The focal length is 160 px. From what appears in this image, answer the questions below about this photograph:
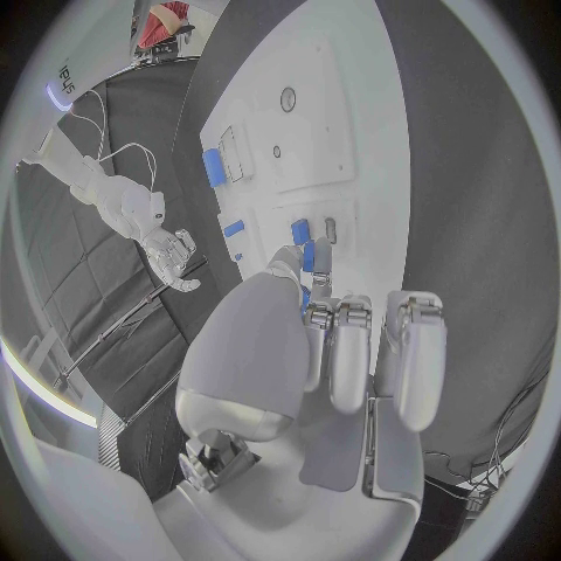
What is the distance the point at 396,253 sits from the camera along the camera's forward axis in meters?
0.128

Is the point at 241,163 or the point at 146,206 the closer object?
the point at 241,163

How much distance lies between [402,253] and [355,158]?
0.083 meters

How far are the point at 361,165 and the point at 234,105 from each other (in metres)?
0.215

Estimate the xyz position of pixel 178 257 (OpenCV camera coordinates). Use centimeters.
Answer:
(-22.7, -4.0, 30.0)

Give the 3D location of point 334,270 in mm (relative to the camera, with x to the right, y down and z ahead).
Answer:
(67, -11, 196)

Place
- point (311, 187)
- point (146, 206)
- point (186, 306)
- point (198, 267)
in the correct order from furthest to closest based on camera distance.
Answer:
point (186, 306), point (198, 267), point (146, 206), point (311, 187)

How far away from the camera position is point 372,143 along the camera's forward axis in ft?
0.339

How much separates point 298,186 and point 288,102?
0.258ft

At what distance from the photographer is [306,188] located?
173 millimetres

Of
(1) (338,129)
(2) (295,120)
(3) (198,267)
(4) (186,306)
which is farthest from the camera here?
(4) (186,306)

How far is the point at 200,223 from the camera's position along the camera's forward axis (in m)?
0.596

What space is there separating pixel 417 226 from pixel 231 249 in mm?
372

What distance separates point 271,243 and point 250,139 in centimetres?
14.0

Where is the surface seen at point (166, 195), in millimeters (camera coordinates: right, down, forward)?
(-779, -457, 839)

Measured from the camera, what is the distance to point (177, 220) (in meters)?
0.914

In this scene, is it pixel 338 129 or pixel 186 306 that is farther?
pixel 186 306

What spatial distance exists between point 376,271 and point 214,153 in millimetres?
318

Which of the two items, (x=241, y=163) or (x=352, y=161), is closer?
(x=352, y=161)

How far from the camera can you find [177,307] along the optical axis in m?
1.030

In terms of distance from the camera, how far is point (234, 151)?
208 millimetres

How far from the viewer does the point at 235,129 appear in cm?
19.0

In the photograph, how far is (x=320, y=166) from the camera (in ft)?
0.463
